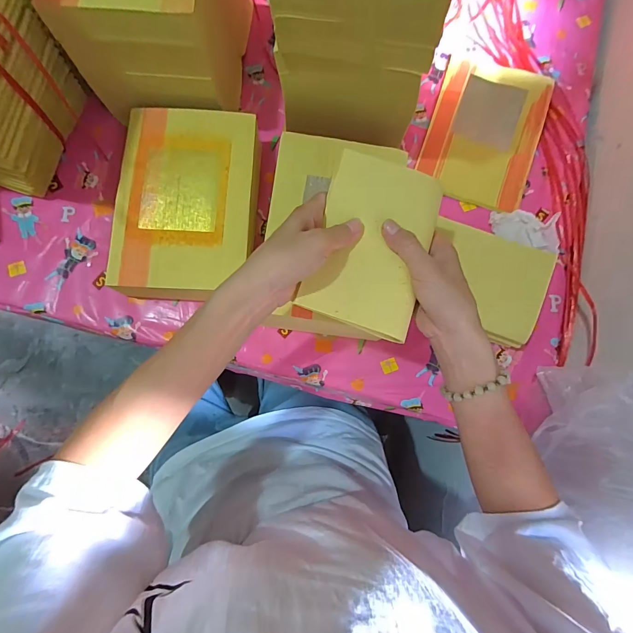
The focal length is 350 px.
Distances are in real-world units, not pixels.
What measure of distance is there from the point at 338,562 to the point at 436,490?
0.55 metres

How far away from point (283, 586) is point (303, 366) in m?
0.25

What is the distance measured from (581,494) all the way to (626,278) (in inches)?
10.10

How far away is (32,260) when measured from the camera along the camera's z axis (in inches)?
17.84

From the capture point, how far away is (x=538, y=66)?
548 millimetres

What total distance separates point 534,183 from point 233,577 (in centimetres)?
60.6

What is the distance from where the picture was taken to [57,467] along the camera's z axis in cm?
25.8

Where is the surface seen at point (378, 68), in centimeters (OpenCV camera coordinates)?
(6.5, -25.9, 36.5)

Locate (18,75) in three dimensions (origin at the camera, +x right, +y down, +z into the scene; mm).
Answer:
(-328, -265, 380)

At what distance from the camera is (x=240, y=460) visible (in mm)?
538

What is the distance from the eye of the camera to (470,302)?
0.990 feet

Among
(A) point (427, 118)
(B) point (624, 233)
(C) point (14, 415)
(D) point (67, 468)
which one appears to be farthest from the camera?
(C) point (14, 415)

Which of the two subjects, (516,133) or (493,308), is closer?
(493,308)

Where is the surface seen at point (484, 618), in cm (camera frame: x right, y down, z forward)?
(12.0, 21.5, 25.1)

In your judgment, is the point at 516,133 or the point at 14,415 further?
the point at 14,415

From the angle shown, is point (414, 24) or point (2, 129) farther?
point (2, 129)

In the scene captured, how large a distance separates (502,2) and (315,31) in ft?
1.42

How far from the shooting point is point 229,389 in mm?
1169

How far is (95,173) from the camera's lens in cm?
47.1

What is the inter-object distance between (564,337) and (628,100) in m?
0.34

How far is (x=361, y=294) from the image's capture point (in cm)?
31.3

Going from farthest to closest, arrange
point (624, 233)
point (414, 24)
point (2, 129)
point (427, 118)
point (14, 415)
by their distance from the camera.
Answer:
point (14, 415) → point (427, 118) → point (624, 233) → point (2, 129) → point (414, 24)

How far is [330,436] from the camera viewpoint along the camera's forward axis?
552mm
